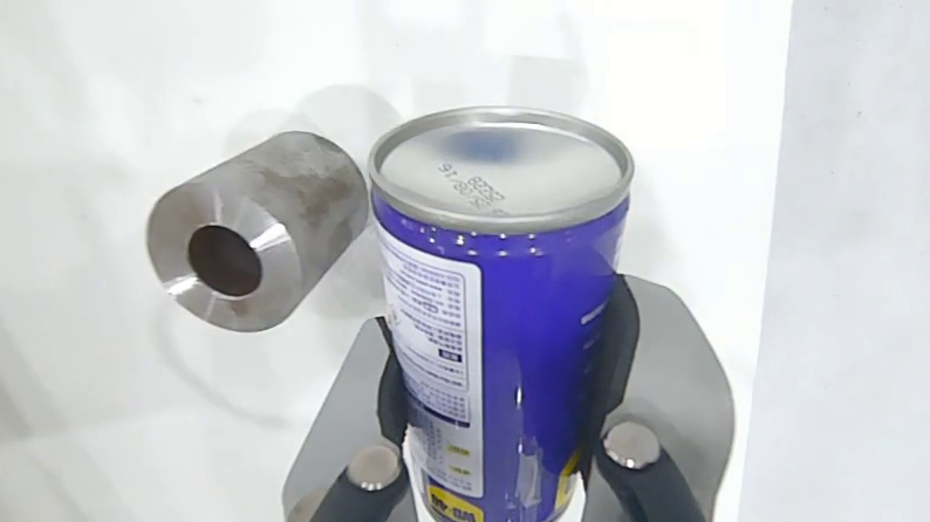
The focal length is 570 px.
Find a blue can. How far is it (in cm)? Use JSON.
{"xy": [498, 210], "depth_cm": 8.5}
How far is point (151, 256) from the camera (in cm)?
13.1
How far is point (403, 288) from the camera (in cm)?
9.6
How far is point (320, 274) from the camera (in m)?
0.14
